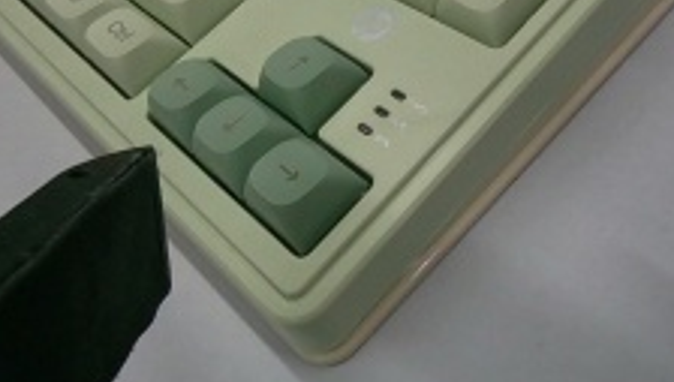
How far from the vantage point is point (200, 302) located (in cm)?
15.0

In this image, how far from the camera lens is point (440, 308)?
5.23 inches

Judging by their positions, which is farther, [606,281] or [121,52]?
[121,52]

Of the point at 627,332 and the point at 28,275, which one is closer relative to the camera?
the point at 28,275

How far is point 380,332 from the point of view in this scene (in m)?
0.134

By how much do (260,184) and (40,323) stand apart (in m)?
0.057

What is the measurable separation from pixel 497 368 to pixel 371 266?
31 millimetres

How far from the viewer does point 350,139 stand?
13.0 cm

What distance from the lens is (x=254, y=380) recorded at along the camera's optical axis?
5.40 inches

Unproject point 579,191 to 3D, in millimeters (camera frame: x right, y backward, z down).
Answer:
(52, -136, 0)

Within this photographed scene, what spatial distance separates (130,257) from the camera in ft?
0.286

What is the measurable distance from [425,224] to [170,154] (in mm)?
57

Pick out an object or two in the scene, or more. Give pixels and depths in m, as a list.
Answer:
- arrow keys [254, 124]: 0.132 m

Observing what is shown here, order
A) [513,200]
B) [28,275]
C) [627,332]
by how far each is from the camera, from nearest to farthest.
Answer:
[28,275] < [627,332] < [513,200]

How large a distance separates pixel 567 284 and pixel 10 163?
149 millimetres

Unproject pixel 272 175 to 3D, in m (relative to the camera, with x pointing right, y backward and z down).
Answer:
(-0.012, -0.124, -0.003)

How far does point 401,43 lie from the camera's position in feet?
0.451

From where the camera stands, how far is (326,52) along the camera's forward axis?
0.451 ft
